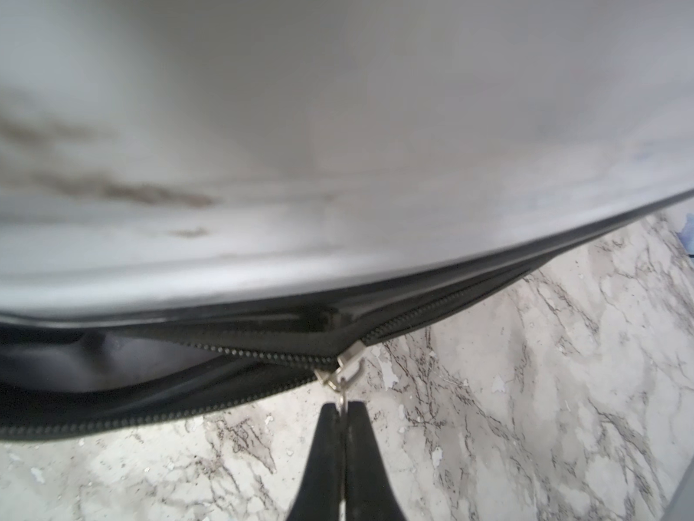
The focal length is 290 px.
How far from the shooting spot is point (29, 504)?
156mm

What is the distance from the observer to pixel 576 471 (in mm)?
278

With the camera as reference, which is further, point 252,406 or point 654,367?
point 654,367

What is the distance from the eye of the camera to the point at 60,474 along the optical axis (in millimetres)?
161

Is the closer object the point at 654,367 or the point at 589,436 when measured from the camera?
the point at 589,436

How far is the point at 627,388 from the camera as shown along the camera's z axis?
1.026 feet

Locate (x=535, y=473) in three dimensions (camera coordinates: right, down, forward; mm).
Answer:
(165, 175, 263)

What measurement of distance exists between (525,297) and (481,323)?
57 millimetres

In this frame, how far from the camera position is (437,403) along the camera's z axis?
24.2 cm

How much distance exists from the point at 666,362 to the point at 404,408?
326 millimetres

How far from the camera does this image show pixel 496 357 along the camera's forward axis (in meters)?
0.266

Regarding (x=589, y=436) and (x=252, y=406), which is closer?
(x=252, y=406)

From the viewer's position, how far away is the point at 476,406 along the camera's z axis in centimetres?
25.3

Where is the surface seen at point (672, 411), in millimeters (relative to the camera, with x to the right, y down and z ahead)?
(352, 152, 329)

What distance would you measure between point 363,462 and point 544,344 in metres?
0.284

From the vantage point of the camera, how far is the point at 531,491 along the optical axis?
0.852 feet

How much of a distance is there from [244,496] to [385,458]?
10.2cm
